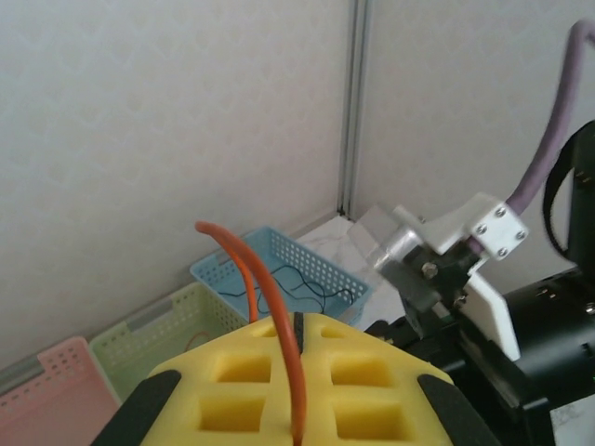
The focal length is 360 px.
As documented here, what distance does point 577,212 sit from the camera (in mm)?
154

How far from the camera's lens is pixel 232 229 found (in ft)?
2.619

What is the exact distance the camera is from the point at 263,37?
2.074 ft

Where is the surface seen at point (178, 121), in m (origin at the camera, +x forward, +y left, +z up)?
(0.593, 0.192, 0.166)

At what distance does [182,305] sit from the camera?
664 mm

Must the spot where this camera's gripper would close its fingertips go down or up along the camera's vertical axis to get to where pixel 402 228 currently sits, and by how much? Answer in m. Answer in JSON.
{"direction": "up", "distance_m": 0.027}

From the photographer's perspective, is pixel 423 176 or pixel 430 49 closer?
pixel 430 49

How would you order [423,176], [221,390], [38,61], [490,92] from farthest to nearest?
[423,176], [490,92], [38,61], [221,390]

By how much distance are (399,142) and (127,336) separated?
0.685 metres

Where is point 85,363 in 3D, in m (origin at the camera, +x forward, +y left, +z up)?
(0.594, 0.349, -0.234)

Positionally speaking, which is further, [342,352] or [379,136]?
[379,136]

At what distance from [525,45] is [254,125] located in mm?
481

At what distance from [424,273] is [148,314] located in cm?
58.5

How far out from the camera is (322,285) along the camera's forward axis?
75.7cm

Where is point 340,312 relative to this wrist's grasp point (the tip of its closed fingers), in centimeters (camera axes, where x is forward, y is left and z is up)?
(61.5, -8.7, -14.7)

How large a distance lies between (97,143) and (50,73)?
0.104 m

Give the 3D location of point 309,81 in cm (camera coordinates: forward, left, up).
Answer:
(75.4, -2.8, 29.4)

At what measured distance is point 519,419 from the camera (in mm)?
136

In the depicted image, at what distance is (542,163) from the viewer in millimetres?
135

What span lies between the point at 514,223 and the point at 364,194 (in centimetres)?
86.8

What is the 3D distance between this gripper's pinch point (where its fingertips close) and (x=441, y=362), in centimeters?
9.6

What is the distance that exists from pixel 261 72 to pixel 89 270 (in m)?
0.459

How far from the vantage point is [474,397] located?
15.8 cm

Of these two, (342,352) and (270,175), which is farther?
(270,175)

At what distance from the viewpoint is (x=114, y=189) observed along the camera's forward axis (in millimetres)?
570

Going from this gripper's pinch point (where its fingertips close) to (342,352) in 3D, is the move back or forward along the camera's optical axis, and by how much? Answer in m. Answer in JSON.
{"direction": "back", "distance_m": 0.023}

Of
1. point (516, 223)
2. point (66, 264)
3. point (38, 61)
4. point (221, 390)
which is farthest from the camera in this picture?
point (66, 264)
